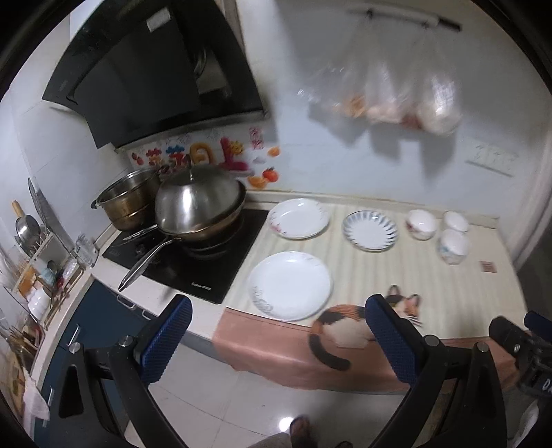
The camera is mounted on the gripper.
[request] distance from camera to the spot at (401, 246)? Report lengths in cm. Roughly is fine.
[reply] The spot at (401, 246) lies at roughly 56 cm from the camera.
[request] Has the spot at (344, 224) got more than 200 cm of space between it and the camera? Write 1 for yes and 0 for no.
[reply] 0
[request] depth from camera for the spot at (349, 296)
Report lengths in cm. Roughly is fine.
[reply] The camera is separated from the spot at (349, 296) by 48 cm.
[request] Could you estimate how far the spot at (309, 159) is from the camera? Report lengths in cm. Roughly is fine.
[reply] Measured from the camera, the spot at (309, 159) is 66 cm away.
